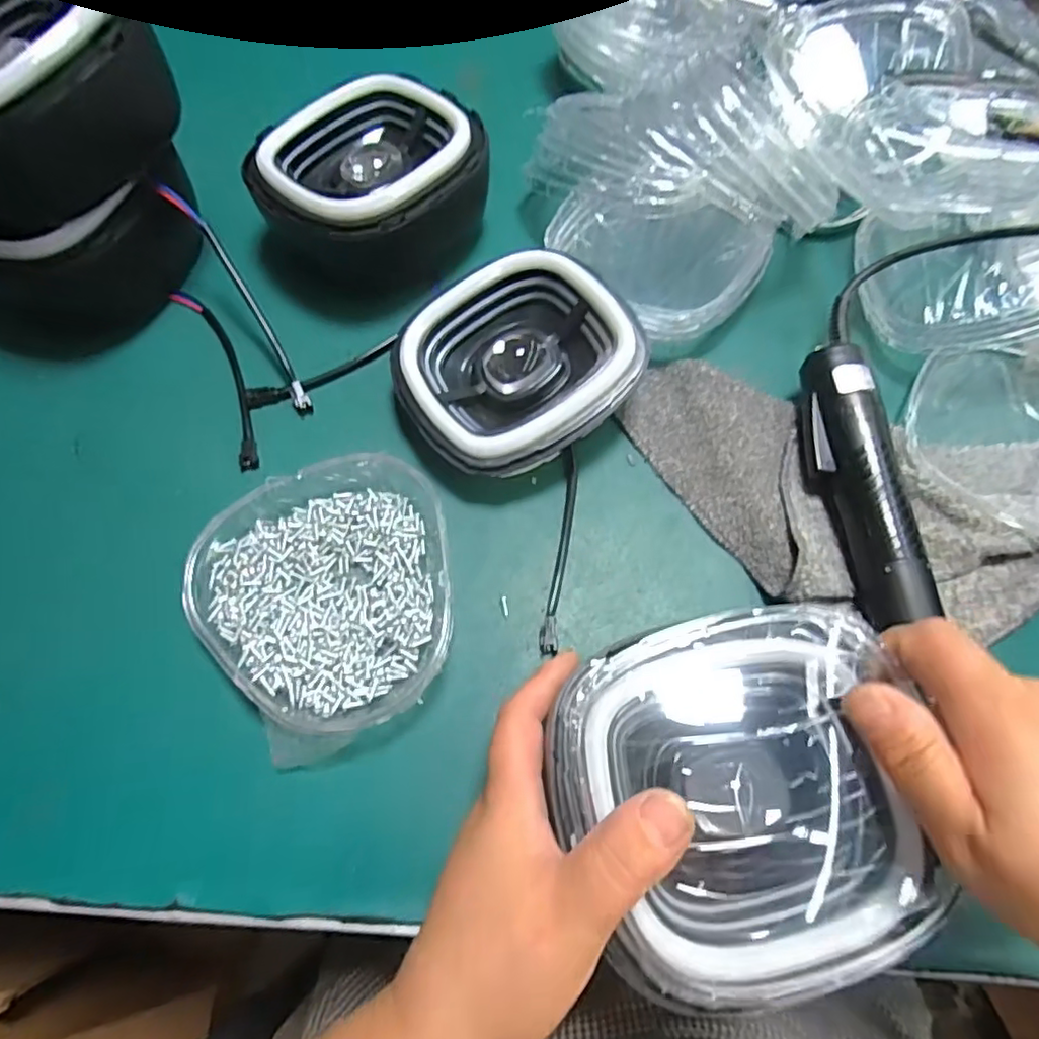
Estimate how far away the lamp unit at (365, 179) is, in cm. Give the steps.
Edges: (241, 176), (489, 176)
Real size ≈ 17.2 cm
Apparent size = 489 − 241 = 248 px
Focal length ≈ 620 px
Distance from the camera = focal length × real size ÷ apparent size = 620 × 17.2 ÷ 248 = 43.0 cm
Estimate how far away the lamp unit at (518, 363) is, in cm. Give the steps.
Edges: (420, 436), (618, 297)
Real size ≈ 14.7 cm
Apparent size = √((618 − 420)² + (436 − 297)²) = 242 px
Distance from the camera = focal length × real size ÷ apparent size = 620 × 14.7 ÷ 242 = 37.7 cm
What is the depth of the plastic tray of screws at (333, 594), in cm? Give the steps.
Edges: (318, 462), (316, 734)
Real size ≈ 14.8 cm
Apparent size = √((318 − 316)² + (734 − 462)²) = 272 px
Distance from the camera = focal length × real size ÷ apparent size = 620 × 14.8 ÷ 272 = 33.7 cm
